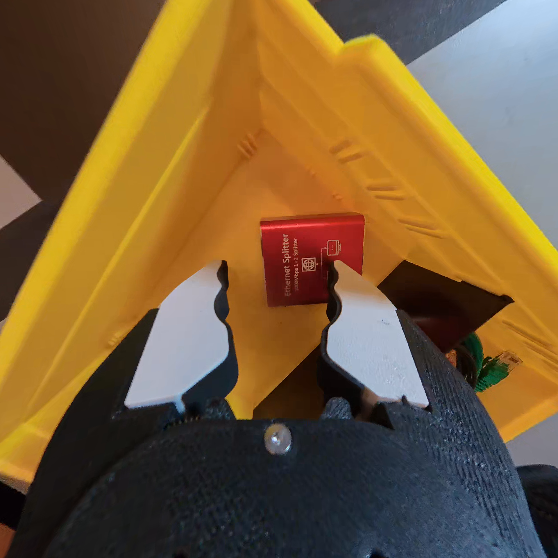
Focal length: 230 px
Can you tell how far the black divider at (438, 289) is from the camera?
Answer:
132 millimeters
If I'm looking through this camera, how far away is the yellow bin at (150, 211)?
Answer:
88 millimeters
How far from the camera would you say the red switch at (305, 257) is?
Answer:
142 millimeters
